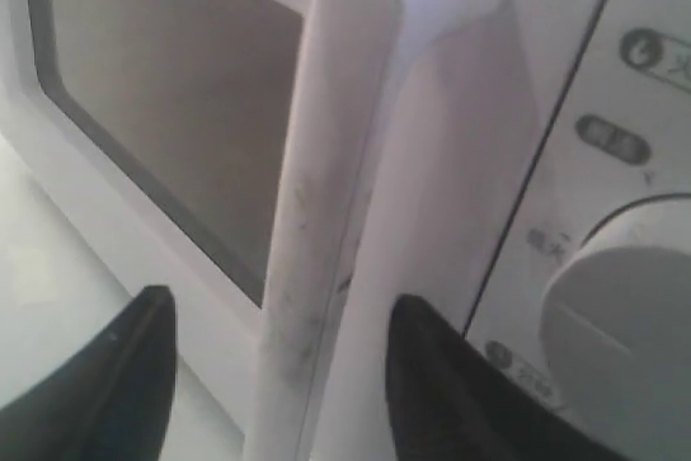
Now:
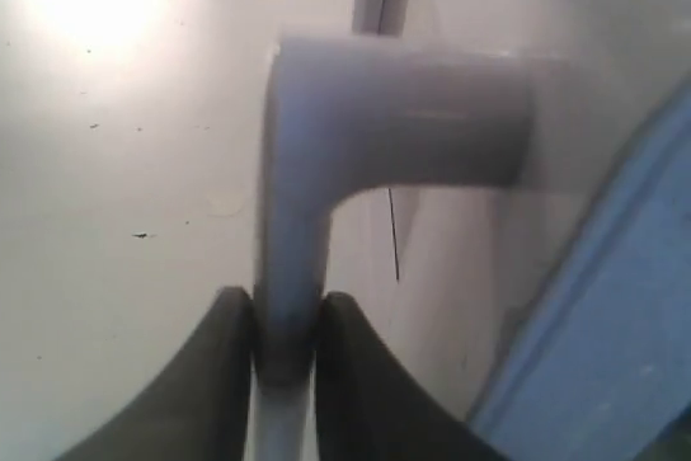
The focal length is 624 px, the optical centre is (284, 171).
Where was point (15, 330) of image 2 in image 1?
out of view
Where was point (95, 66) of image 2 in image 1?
out of view
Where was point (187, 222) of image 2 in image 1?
out of view
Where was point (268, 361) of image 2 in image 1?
moved
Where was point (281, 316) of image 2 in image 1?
moved
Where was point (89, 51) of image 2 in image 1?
out of view
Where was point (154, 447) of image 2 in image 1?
on the gripper
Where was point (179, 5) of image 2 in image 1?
out of view
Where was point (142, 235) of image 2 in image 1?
out of view
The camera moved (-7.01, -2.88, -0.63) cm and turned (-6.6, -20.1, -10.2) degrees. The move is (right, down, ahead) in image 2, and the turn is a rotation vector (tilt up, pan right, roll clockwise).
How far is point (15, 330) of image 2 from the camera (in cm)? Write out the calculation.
Same point in image 1: out of view, so can't triangulate
Depth by eye ~ 31.8 cm
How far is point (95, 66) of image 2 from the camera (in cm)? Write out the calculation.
Same point in image 1: out of view, so can't triangulate
Depth by eye ~ 49.7 cm
